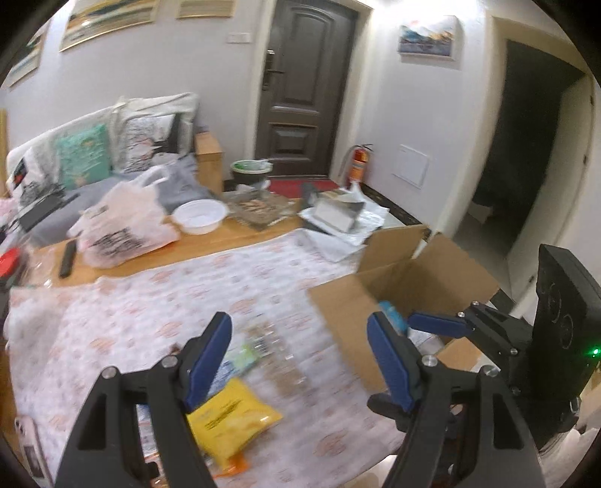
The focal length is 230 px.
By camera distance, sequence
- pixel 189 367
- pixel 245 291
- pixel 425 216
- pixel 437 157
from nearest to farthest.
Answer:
pixel 189 367, pixel 245 291, pixel 437 157, pixel 425 216

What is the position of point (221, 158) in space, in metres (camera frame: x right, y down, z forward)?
(-0.364, -0.442, 0.962)

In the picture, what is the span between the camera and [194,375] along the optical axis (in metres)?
0.069

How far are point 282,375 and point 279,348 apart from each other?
0.148 ft

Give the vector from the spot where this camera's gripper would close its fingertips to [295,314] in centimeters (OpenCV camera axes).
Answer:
(-0.7, 6.9, 25.8)

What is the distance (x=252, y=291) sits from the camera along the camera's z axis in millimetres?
415

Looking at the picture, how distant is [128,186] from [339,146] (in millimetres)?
2196

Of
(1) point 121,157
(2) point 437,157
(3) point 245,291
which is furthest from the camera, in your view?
(2) point 437,157

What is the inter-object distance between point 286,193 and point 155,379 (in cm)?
193.6

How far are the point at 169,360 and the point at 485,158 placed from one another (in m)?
2.065

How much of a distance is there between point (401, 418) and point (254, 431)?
0.595 ft

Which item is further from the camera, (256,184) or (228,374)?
(256,184)

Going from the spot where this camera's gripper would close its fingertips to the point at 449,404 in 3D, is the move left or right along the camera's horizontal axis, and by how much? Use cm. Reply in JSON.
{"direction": "right", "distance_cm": 4.8}

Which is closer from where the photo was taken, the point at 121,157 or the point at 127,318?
the point at 127,318

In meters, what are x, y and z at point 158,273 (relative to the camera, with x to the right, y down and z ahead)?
(-0.289, 0.039, 0.406)

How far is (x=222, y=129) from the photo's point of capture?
1.483 m

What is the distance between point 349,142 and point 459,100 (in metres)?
1.171

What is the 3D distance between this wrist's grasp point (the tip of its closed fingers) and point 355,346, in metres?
0.131

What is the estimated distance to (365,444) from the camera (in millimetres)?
218

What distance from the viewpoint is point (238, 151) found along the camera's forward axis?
1.660 m

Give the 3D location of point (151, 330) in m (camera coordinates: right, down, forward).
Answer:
(-0.245, 0.125, 0.307)

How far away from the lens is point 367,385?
0.191 metres

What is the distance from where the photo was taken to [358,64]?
62.20 inches

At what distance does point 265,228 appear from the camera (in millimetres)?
584

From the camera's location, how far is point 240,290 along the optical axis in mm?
413

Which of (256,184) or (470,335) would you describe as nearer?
(470,335)

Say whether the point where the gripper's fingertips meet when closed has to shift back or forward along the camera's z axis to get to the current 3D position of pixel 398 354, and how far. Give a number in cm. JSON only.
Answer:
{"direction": "back", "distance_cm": 5.0}
